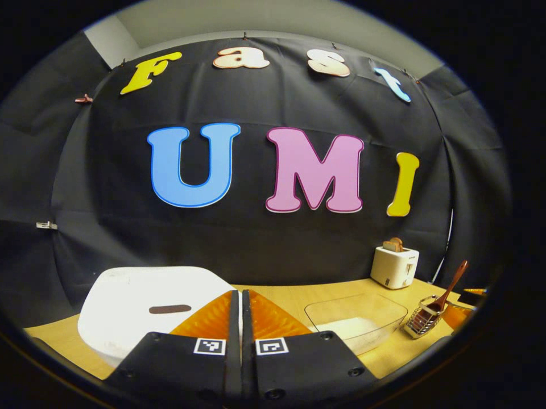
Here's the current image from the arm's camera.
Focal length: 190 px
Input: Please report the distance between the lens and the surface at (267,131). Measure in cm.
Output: 54.1
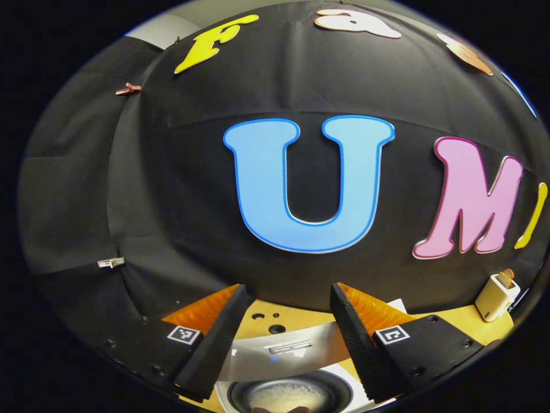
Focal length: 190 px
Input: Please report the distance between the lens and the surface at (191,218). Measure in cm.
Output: 46.0
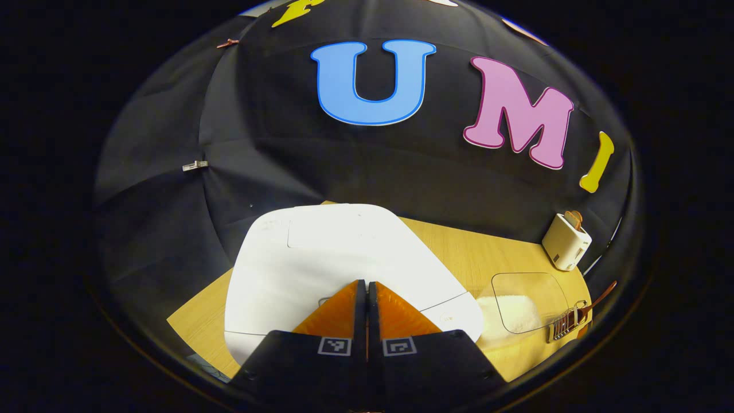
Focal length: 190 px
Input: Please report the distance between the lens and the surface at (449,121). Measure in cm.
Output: 36.4
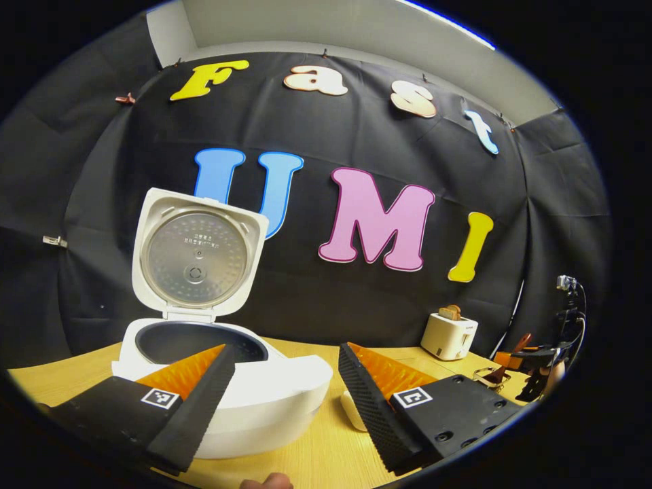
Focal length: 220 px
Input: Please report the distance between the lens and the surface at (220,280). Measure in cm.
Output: 35.6
